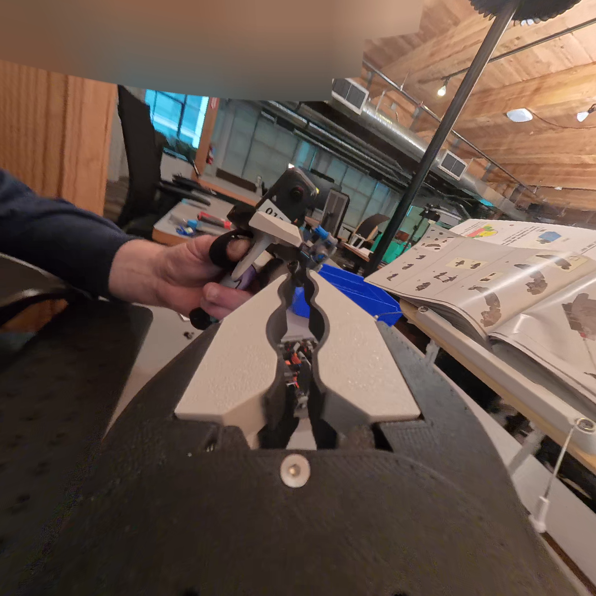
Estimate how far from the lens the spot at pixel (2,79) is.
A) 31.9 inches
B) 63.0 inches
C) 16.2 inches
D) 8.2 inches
C
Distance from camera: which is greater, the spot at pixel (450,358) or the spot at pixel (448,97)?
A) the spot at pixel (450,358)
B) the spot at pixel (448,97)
B
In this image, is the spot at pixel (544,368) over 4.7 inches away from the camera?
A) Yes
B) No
A
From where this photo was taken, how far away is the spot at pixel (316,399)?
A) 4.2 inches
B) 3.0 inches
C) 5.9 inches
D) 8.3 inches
B
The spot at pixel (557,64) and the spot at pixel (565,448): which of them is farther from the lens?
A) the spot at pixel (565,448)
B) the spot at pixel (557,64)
B
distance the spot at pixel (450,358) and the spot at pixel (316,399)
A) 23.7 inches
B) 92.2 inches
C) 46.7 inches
B
